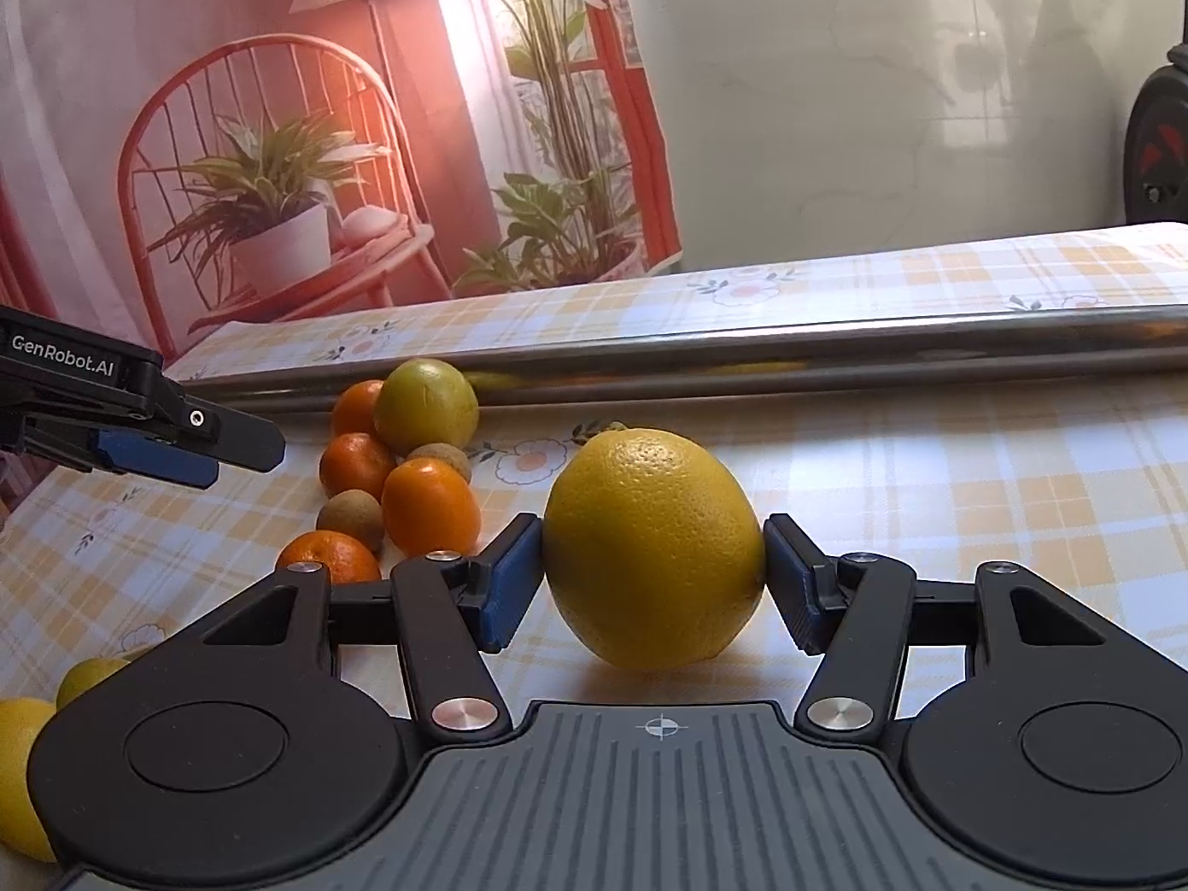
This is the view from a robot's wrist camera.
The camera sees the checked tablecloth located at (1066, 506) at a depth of 17 centimeters.
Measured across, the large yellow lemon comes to 5 centimeters.
